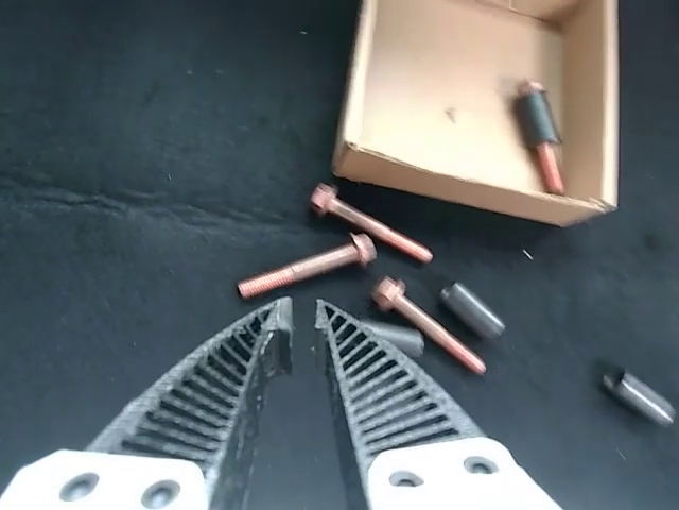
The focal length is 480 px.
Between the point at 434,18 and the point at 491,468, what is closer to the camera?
the point at 491,468

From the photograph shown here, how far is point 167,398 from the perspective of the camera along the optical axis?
95mm

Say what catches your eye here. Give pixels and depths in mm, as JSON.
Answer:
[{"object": "box", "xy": [456, 191], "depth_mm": 261}]

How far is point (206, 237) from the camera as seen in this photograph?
250mm

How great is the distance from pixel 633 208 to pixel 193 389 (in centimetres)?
30.3

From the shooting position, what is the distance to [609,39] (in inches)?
10.45

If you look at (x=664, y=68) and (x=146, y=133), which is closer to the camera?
(x=146, y=133)

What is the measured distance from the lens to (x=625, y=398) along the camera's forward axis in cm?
26.5

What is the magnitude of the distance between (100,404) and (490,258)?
21.5 centimetres

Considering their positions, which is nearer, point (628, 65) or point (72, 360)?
point (72, 360)

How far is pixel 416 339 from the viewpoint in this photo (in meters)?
0.245

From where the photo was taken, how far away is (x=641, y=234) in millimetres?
299

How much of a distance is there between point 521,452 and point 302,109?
221 millimetres

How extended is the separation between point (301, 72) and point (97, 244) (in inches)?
5.89

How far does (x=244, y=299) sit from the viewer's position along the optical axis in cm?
24.6

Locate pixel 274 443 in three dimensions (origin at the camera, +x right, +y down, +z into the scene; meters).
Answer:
(-0.027, 0.093, 0.231)

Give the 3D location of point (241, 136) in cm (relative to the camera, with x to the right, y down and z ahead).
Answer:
(-5.0, -6.3, 26.9)

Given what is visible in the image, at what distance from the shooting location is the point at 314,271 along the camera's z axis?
24.6 centimetres
